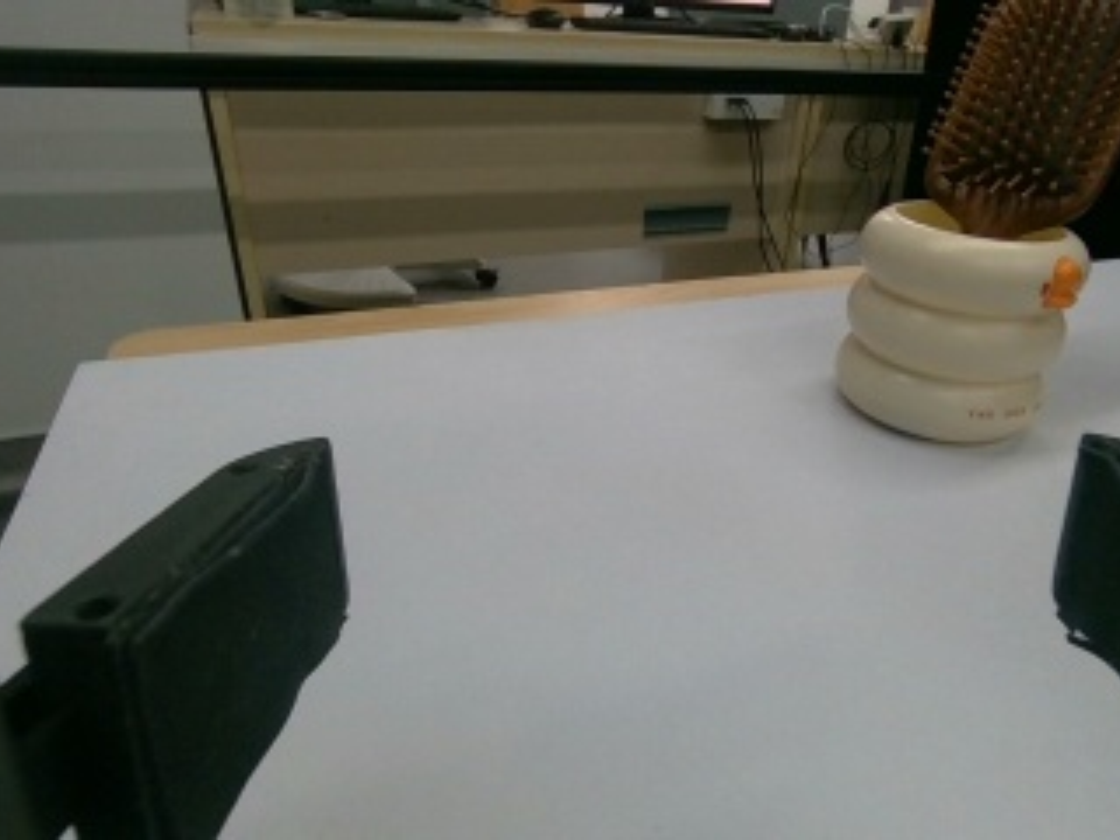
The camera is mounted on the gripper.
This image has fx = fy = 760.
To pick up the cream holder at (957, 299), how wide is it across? ~97 mm
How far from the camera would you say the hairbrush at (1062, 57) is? ~341 mm
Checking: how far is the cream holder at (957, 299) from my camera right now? ~330 mm
